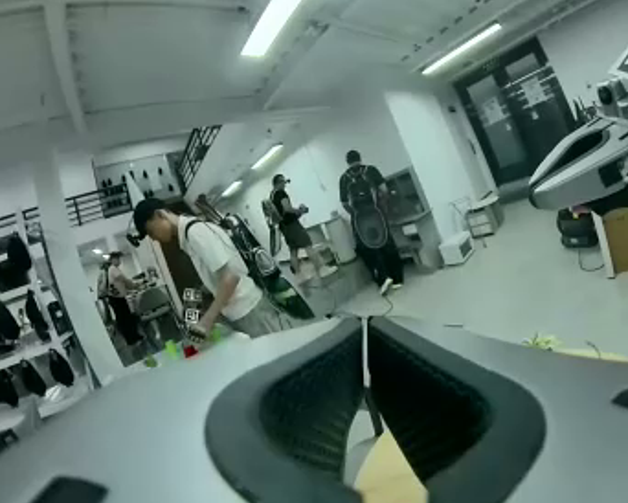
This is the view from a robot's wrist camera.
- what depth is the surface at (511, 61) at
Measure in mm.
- approx. 3216 millimetres
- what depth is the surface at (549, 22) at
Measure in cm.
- approx. 229.0 centimetres
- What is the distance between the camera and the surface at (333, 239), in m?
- approx. 4.342 metres
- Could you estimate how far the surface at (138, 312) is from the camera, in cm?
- approx. 339.9 centimetres
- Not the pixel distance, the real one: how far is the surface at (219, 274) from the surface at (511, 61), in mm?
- approx. 5285 millimetres
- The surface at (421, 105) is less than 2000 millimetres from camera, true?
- no
